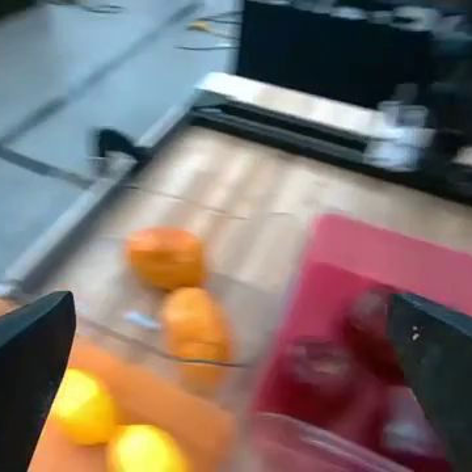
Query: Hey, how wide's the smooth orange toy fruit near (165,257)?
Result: 7.9 centimetres
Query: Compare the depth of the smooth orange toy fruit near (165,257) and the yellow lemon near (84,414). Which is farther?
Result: the smooth orange toy fruit
